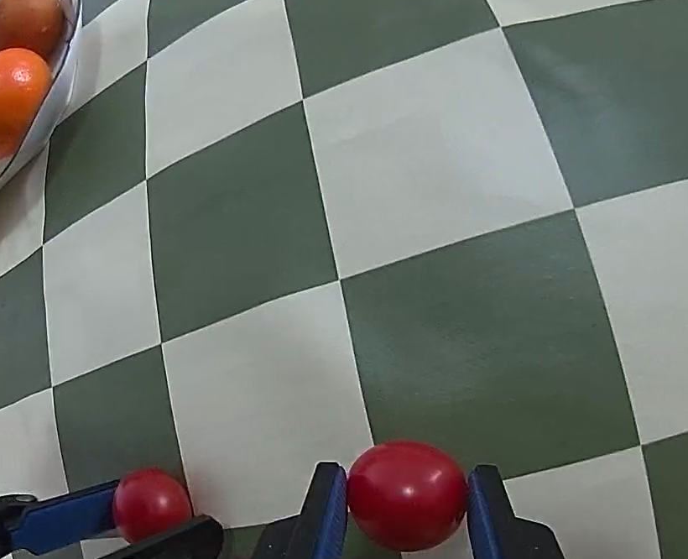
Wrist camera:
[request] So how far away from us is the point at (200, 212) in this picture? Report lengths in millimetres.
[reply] 196
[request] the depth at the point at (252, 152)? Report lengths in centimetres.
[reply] 19.2
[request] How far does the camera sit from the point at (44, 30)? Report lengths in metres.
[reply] 0.242
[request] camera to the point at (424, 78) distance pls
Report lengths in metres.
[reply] 0.171
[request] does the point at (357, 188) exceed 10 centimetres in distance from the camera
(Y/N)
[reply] Y
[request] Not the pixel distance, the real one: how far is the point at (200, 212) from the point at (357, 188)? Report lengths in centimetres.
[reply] 6.5
